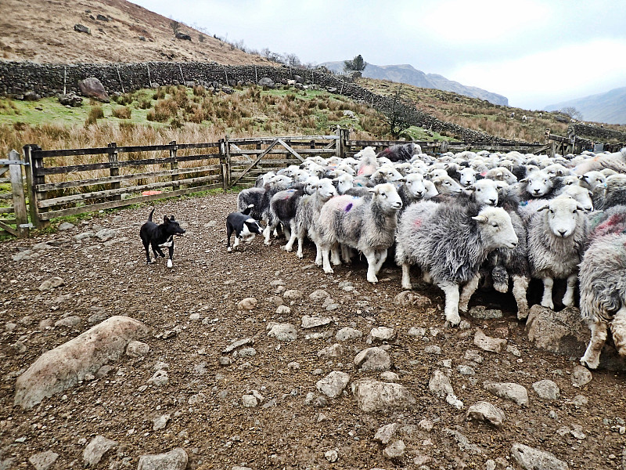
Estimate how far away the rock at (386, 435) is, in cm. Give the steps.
Endpoints: (394, 422), (378, 442)
Physical span ≈ 18.8 cm
Apparent span = sqrt((394 - 378)^2 + (442 - 422)^2) = 26 px
Focal length ≈ 340 px
Depth = focal length * physical span / apparent span = 340 * 18.8 / 26 = 245.8 cm
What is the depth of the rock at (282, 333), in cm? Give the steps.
Endpoints: (267, 333), (296, 333)
Physical span ≈ 33.3 cm
Apparent span = 296 - 267 = 29 px
Depth = focal length * physical span / apparent span = 340 * 33.3 / 29 = 390.4 cm
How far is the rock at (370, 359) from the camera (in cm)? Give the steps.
Endpoints: (353, 360), (391, 360)
Physical span ≈ 36.5 cm
Apparent span = 391 - 353 = 38 px
Depth = focal length * physical span / apparent span = 340 * 36.5 / 38 = 326.6 cm
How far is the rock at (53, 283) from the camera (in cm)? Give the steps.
Endpoints: (38, 288), (63, 279)
Physical span ≈ 38.5 cm
Apparent span = sqrt((63 - 38)^2 + (288 - 279)^2) = 27 px
Depth = focal length * physical span / apparent span = 340 * 38.5 / 27 = 484.8 cm
